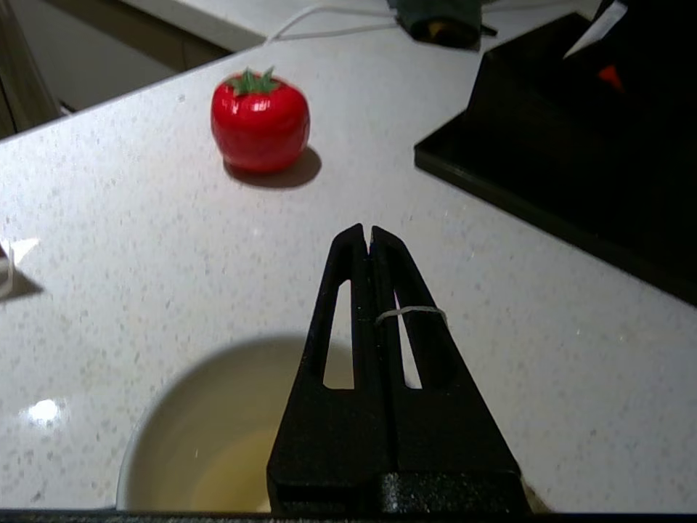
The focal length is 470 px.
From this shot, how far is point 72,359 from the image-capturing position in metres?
0.248

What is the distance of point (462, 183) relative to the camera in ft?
1.253

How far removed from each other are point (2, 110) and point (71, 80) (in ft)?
1.905

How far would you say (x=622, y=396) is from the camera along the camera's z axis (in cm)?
26.7

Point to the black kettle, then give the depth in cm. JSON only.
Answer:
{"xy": [667, 44], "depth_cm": 42.8}

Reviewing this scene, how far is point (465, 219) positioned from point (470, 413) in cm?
29.9

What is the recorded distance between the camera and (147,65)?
79.6 cm

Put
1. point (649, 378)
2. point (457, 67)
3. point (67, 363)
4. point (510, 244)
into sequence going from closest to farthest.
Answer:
1. point (67, 363)
2. point (649, 378)
3. point (510, 244)
4. point (457, 67)

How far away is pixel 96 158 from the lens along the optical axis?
1.215ft

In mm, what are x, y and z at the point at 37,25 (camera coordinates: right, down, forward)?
(-666, -506, 982)

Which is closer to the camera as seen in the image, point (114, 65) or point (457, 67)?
point (457, 67)

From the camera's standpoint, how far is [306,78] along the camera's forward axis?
1.633 ft

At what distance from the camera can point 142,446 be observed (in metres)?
0.132

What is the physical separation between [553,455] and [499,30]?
577 mm

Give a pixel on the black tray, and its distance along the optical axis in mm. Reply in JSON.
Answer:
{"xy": [587, 188], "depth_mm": 348}

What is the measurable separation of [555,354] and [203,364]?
214 millimetres

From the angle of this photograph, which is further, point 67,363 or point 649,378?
point 649,378

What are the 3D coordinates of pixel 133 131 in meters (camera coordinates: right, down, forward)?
(-0.186, -0.112, 0.401)

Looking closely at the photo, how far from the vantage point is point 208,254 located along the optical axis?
31.2cm
